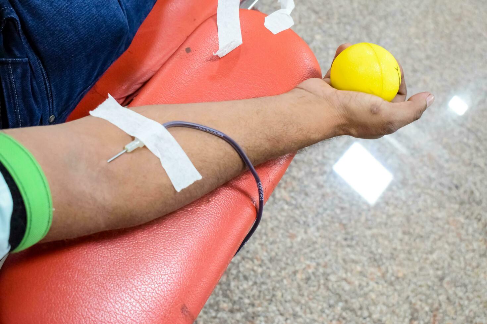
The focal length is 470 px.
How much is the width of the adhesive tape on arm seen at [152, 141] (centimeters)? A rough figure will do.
about 2 centimeters
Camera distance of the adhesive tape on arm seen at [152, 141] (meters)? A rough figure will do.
about 0.37 meters
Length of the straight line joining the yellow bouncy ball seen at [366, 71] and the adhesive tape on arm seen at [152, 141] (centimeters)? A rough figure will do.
about 21 centimeters
